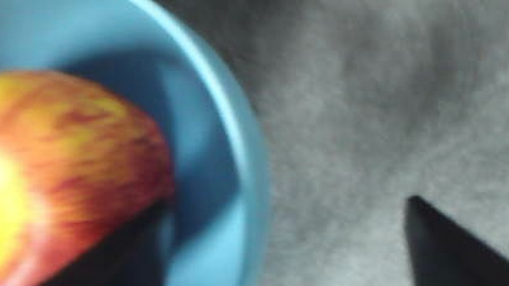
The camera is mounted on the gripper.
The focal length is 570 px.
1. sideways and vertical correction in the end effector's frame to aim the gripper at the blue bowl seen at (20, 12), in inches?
left by 3.0 / up by 1.2
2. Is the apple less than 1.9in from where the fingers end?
no
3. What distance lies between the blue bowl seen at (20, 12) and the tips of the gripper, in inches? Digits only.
3.9
